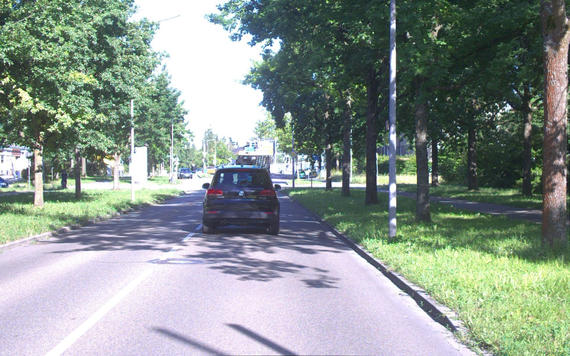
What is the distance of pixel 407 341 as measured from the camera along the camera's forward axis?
9.60 meters

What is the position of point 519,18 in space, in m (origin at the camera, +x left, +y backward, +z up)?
(-5.52, -23.75, 3.61)

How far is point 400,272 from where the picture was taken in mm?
14854

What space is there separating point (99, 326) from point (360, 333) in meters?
2.58

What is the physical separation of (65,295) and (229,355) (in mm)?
4684

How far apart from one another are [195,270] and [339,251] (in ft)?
17.5

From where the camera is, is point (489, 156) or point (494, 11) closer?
point (494, 11)

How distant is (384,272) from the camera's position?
16.3m

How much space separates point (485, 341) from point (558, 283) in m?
3.83

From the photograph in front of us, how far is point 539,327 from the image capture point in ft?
31.0

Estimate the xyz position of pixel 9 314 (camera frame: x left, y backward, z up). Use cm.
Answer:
(299, -1111, -152)

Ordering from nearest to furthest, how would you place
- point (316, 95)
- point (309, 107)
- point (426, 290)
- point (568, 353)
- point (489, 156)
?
point (568, 353) < point (426, 290) < point (316, 95) < point (309, 107) < point (489, 156)

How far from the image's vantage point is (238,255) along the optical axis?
19.0 m

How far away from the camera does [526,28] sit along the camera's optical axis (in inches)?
929

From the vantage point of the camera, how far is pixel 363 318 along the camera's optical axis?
10.9 metres

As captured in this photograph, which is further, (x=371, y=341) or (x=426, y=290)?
(x=426, y=290)

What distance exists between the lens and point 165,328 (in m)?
10.1

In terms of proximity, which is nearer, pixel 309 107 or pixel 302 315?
pixel 302 315

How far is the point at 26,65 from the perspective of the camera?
2782 cm

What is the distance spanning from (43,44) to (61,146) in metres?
14.6

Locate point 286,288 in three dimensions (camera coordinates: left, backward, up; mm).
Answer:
(-51, -13700, -1523)

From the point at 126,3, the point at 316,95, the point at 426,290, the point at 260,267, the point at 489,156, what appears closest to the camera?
the point at 426,290

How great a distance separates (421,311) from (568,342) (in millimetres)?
3593
